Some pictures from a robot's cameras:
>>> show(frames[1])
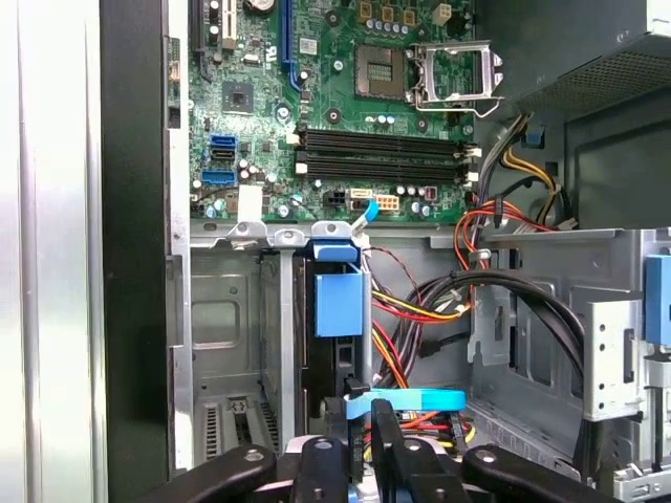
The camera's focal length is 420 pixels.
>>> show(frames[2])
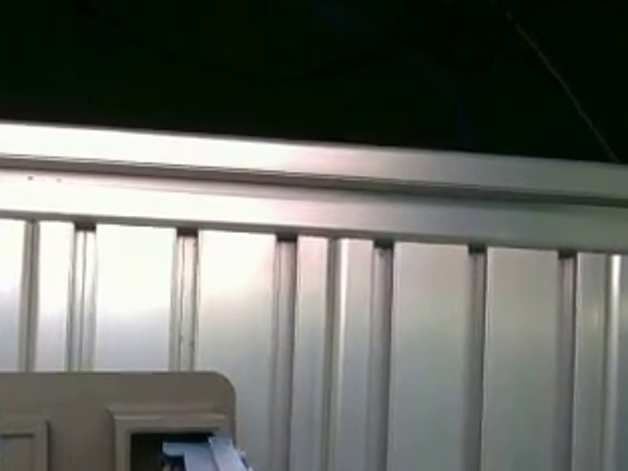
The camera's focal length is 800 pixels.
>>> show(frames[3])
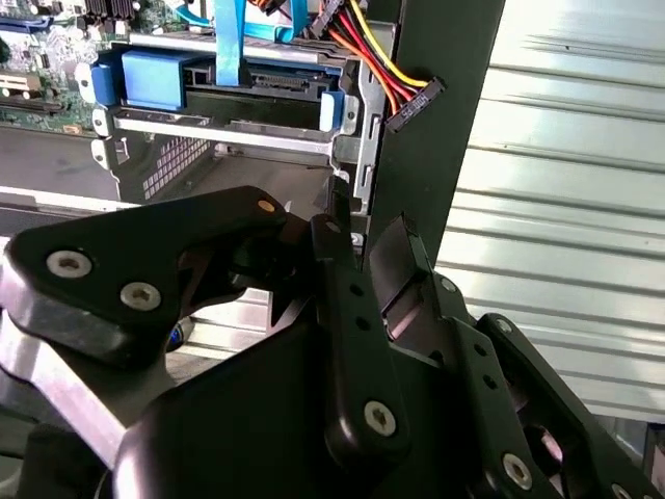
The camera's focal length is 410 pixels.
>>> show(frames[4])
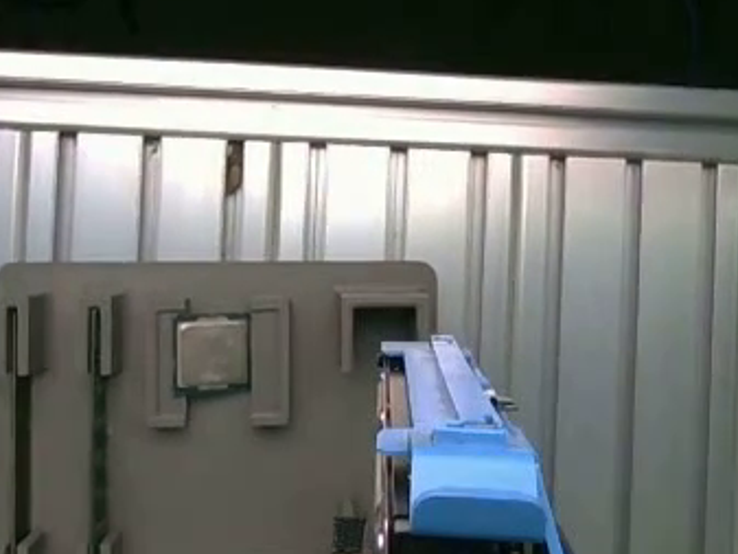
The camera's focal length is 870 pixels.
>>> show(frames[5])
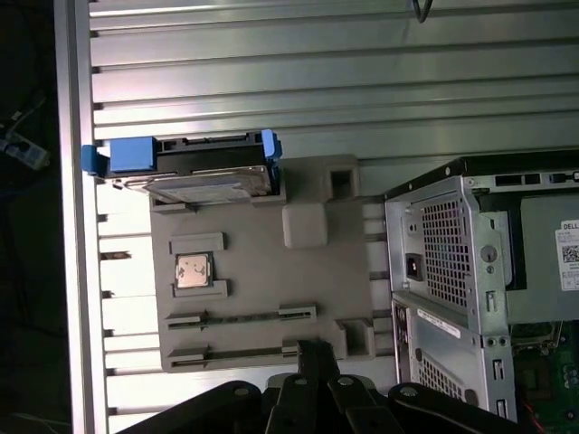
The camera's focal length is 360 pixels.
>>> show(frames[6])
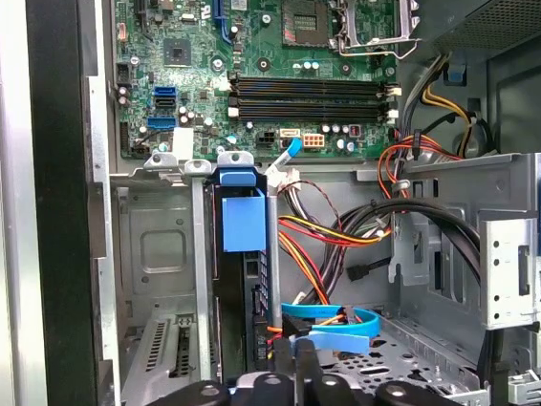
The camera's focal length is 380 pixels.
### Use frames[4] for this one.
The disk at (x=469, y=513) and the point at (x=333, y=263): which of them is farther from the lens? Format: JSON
{"answer": "point at (x=333, y=263)"}

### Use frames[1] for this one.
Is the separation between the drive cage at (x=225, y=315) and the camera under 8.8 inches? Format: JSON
{"answer": false}

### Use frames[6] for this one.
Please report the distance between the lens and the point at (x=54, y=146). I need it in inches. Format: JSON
{"answer_in": 5.9}

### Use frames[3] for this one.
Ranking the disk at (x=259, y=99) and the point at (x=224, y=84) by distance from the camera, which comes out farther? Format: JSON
{"answer": "disk at (x=259, y=99)"}

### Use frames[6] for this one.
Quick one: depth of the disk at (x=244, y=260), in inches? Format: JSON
{"answer_in": 7.3}

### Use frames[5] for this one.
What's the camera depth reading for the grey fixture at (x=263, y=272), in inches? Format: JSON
{"answer_in": 14.4}

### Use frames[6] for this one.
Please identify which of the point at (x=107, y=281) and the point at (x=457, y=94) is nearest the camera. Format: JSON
{"answer": "point at (x=107, y=281)"}

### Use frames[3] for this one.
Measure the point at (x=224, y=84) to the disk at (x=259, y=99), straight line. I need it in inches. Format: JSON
{"answer_in": 1.8}

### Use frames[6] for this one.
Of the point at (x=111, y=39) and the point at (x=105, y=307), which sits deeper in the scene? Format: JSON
{"answer": "point at (x=111, y=39)"}

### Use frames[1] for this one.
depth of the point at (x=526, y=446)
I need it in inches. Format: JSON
{"answer_in": 9.9}

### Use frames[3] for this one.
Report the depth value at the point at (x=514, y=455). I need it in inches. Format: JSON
{"answer_in": 2.8}

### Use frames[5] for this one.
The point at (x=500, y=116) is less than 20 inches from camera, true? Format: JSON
{"answer": true}

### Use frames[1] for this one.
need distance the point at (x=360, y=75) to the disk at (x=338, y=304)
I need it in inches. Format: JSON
{"answer_in": 8.6}

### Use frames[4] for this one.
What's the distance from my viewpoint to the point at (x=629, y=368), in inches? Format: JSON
{"answer_in": 17.2}

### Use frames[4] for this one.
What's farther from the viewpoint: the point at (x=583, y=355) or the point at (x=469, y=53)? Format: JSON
{"answer": "point at (x=469, y=53)"}

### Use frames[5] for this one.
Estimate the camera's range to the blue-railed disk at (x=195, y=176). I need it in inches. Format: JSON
{"answer_in": 8.9}

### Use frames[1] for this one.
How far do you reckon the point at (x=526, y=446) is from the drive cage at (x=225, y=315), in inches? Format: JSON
{"answer_in": 8.6}

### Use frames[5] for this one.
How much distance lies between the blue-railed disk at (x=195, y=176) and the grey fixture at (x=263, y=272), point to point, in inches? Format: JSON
{"answer_in": 6.5}

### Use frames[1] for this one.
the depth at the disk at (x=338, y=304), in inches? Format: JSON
{"answer_in": 6.8}

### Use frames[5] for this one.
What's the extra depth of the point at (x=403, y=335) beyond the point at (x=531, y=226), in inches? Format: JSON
{"answer_in": 4.5}

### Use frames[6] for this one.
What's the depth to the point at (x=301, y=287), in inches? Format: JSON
{"answer_in": 13.4}

